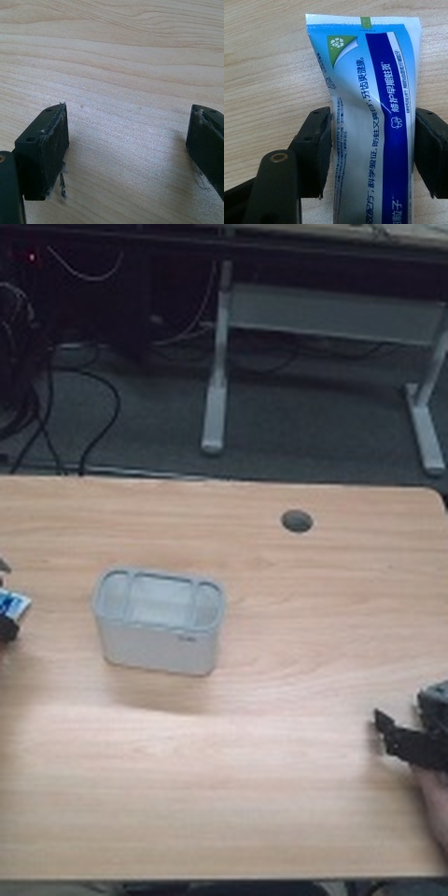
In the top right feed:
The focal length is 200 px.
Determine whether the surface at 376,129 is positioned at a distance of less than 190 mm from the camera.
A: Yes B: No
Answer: A
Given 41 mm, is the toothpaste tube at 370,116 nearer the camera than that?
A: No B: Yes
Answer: A
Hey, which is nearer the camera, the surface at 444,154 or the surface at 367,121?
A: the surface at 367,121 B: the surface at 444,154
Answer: B
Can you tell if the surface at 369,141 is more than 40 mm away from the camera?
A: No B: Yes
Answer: B
